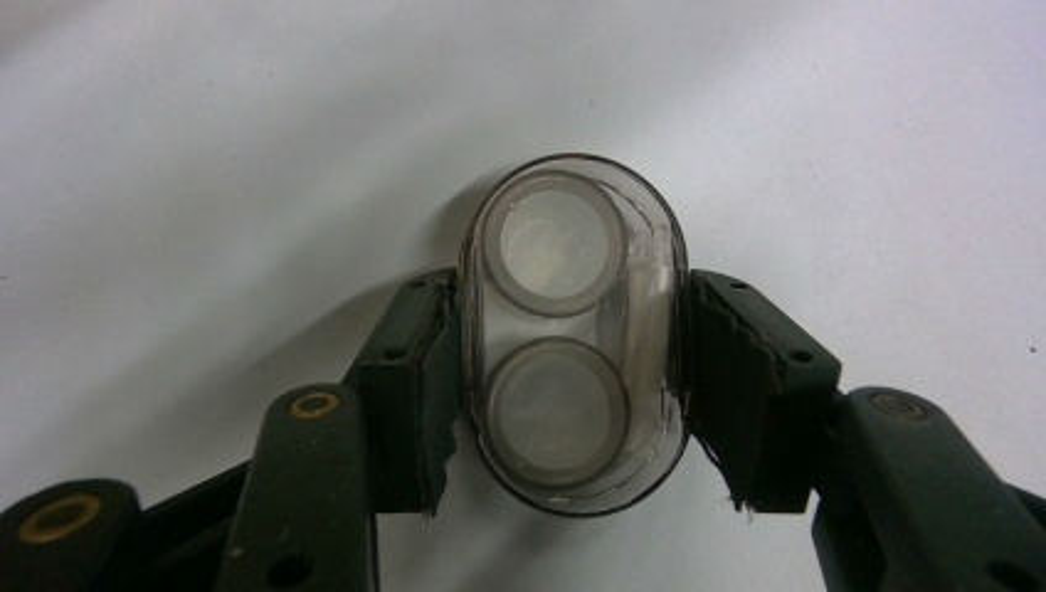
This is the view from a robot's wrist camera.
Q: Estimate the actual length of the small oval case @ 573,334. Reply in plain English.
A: End to end, the small oval case @ 573,334 spans about 5.8 centimetres.
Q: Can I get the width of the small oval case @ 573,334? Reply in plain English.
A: Side to side, the width of the small oval case @ 573,334 is about 3.5 centimetres.
